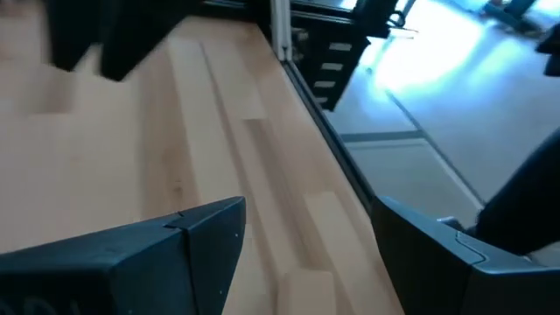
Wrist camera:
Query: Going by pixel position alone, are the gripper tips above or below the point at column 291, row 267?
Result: In the picture, the gripper tips are above the point at column 291, row 267.
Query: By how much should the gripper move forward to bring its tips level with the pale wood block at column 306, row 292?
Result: Around 5.5 centimeters to go.
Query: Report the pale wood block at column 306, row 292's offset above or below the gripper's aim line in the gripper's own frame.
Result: It's 9.6 centimeters down.
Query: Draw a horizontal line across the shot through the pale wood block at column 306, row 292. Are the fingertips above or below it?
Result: The fingertips appear above the pale wood block at column 306, row 292 in the shot.
